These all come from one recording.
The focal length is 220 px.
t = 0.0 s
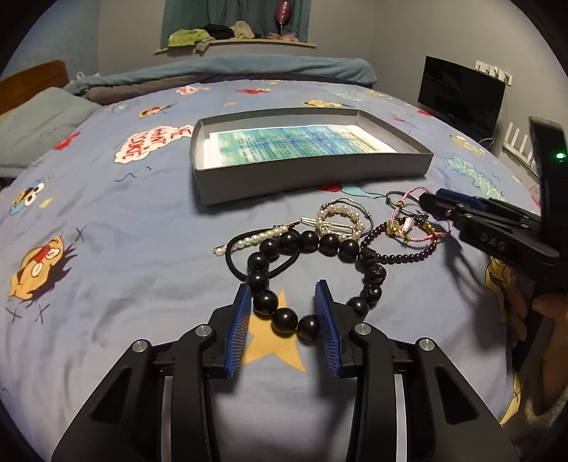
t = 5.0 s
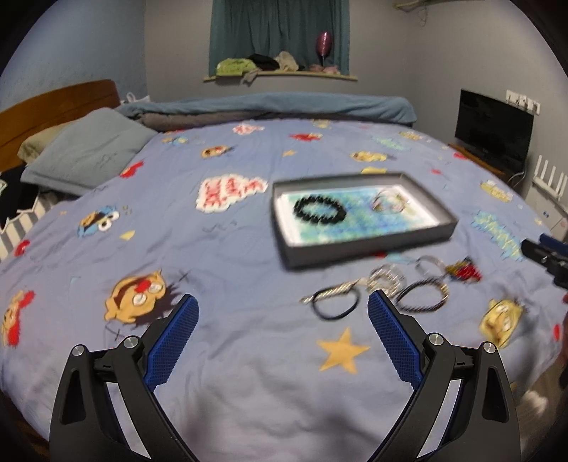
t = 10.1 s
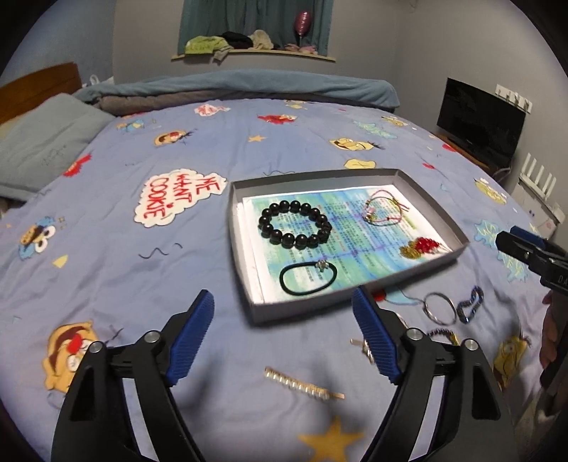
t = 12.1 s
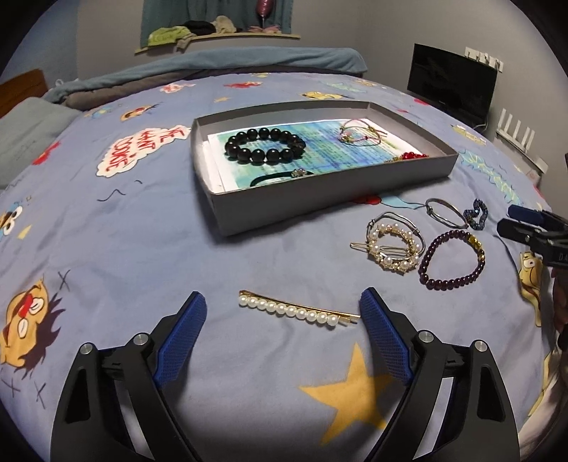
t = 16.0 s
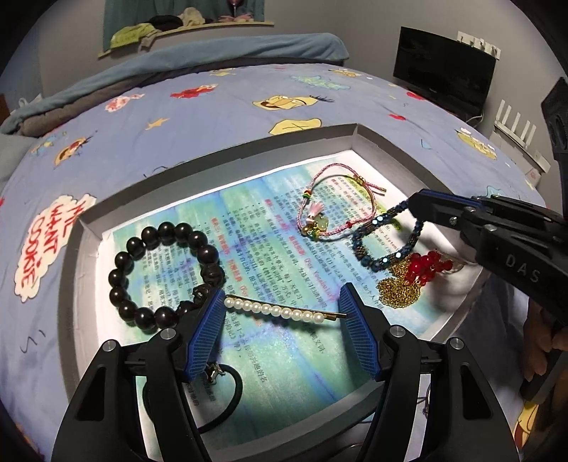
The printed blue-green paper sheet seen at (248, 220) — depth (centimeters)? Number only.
16.1
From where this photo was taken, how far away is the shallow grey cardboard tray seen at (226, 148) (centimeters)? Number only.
16.4
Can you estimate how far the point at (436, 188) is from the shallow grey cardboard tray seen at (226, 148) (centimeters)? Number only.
18.1
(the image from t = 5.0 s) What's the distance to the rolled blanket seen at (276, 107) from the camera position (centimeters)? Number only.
103.7
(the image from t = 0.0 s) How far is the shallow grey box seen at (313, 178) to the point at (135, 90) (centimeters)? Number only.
110.5
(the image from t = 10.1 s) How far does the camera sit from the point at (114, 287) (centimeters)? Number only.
18.7
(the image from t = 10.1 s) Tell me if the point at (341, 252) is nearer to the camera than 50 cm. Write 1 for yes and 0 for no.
1
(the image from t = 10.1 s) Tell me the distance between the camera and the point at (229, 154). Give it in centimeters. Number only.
42.4
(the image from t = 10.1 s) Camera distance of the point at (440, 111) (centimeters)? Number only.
124.4
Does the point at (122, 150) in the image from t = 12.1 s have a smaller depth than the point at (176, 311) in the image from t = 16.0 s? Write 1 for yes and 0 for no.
0
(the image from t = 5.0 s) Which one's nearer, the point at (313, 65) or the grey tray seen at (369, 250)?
grey tray seen at (369, 250)
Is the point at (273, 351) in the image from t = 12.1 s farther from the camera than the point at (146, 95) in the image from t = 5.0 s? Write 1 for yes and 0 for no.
0
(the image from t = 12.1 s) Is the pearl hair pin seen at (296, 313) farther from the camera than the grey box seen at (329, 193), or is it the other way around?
grey box
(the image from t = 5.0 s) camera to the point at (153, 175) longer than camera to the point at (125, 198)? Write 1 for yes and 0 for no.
1
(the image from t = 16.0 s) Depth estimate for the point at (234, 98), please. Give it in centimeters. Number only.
37.0
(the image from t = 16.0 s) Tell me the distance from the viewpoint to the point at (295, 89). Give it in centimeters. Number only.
42.2
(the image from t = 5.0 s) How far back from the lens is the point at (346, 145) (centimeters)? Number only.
69.6
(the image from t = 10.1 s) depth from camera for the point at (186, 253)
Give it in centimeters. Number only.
23.3
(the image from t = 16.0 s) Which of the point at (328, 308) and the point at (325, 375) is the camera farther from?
point at (328, 308)
